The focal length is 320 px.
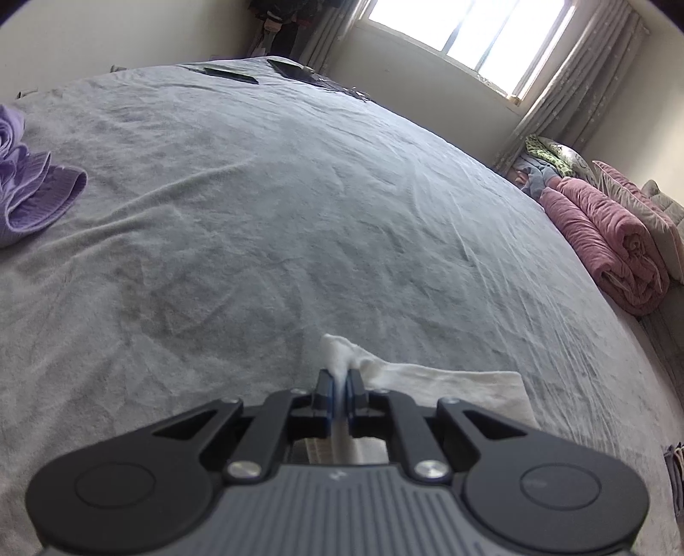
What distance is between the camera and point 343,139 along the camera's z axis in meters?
0.581

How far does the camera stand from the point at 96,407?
0.394 ft

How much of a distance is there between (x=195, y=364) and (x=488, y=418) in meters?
0.149

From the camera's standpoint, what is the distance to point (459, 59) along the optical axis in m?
1.837

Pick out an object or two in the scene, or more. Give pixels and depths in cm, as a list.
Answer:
- grey bed sheet (257, 214): 28.1 cm

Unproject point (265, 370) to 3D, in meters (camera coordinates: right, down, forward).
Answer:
(-0.042, 0.041, 0.181)

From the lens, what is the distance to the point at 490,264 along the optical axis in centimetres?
43.8

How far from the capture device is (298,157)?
1.352 ft

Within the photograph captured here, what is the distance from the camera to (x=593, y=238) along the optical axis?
0.909m

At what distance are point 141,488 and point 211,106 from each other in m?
0.574

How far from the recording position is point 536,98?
1.732 m

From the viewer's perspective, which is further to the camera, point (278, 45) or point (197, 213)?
point (278, 45)

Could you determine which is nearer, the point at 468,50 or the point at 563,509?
the point at 563,509

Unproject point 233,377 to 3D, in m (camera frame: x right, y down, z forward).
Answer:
(-0.058, 0.043, 0.169)

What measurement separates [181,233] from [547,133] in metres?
2.652

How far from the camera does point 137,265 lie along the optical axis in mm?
186

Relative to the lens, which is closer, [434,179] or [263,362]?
[263,362]

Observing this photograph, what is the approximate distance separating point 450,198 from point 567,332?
0.346 metres
